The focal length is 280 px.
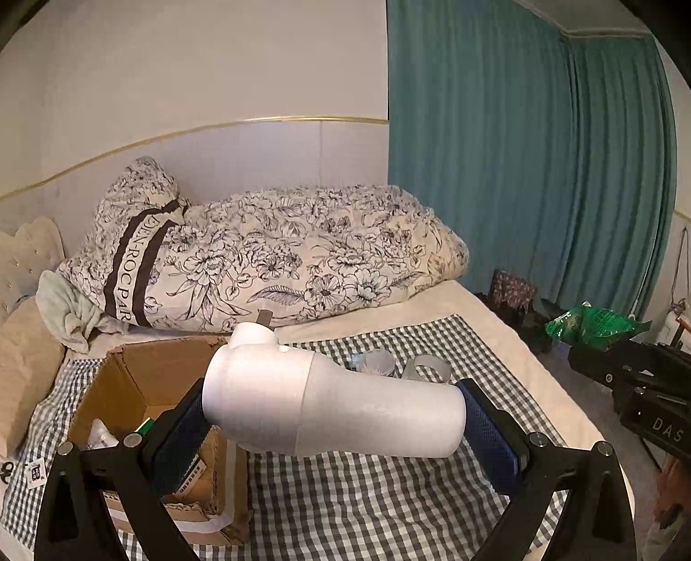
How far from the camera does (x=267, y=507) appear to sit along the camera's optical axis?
0.273 meters

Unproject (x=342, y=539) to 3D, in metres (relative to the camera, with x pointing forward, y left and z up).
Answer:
(0.232, 0.000, -0.316)

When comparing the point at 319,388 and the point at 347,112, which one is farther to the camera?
the point at 347,112

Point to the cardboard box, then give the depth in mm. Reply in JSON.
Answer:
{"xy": [132, 385], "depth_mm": 371}

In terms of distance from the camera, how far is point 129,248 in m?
0.541

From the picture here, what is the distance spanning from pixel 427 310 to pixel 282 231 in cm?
46.8

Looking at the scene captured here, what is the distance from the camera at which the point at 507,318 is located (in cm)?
162.4

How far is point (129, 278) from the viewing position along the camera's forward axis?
52.2cm

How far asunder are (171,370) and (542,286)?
2.458 metres

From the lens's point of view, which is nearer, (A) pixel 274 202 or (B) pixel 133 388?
(B) pixel 133 388

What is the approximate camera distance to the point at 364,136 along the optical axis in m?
1.228

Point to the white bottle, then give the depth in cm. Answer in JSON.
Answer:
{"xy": [336, 408], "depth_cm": 8.5}

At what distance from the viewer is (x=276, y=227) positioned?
80.0cm

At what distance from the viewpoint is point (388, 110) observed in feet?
3.931

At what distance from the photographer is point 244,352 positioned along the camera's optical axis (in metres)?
0.091

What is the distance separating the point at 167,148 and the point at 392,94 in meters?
1.126

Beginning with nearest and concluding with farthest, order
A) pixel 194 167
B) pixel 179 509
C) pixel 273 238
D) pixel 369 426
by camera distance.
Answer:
pixel 369 426, pixel 179 509, pixel 273 238, pixel 194 167

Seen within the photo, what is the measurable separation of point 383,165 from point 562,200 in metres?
1.510

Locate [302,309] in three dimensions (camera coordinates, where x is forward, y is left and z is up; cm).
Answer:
(65.7, 10.2, -6.9)
